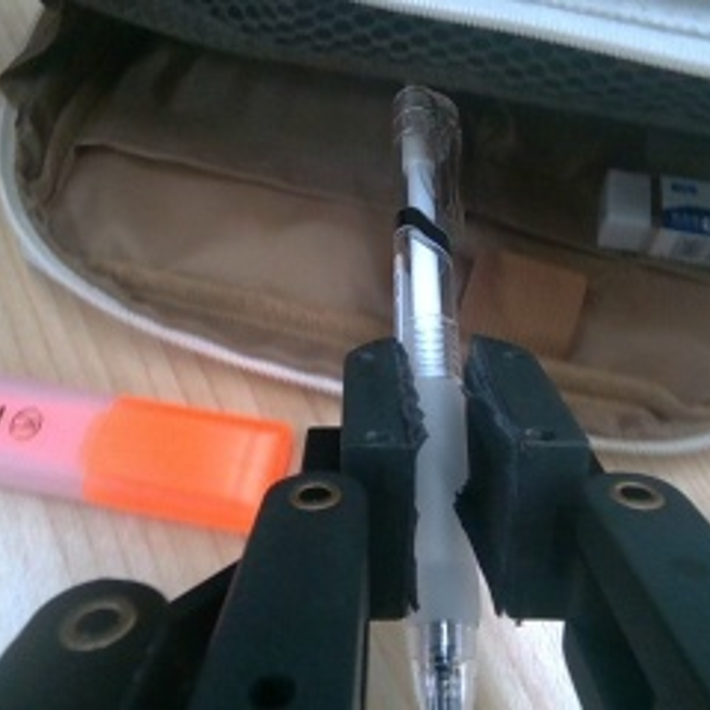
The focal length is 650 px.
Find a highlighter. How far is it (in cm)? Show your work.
Pixel: (146, 457)
Edges: (21, 487), (39, 385)
Span in the image = √((39 − 21)² + (487 − 385)²) = 104 px
Actual span ≈ 2.3 cm
Distance = focal length × actual span ÷ span in the image = 650 × 2.3 ÷ 104 = 14.4 cm
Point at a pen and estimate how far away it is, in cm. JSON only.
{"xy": [442, 622], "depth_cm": 8.4}
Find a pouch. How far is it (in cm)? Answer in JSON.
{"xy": [196, 164], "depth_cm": 17.2}
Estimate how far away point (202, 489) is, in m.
0.131
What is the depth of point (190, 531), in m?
0.139
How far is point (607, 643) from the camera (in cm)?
6.2
